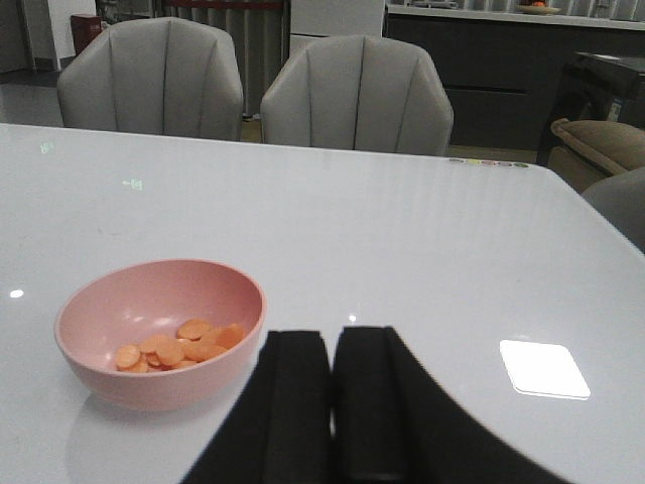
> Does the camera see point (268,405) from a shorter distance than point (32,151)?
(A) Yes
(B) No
A
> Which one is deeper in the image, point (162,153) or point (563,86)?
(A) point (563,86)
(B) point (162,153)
A
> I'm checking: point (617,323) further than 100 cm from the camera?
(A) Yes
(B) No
B
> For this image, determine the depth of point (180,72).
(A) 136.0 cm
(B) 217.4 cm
A
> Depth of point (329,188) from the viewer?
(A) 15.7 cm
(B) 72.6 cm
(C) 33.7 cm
B
